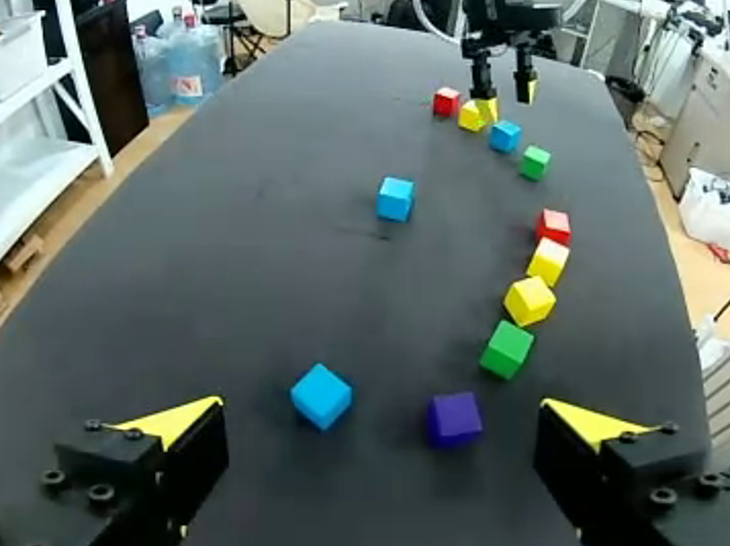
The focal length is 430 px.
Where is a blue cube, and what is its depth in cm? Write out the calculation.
Location: (320, 395)
Edge pixels: (301, 377), (340, 416)
Size in pixels = √((340 − 301)² + (416 − 377)²) = 55 px
Physical size ≈ 3.8 cm
Depth = focal length × physical size / size in pixels = 430 × 3.8 / 55 = 29.7 cm
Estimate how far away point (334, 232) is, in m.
0.430
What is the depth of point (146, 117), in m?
1.879
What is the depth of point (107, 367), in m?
0.298
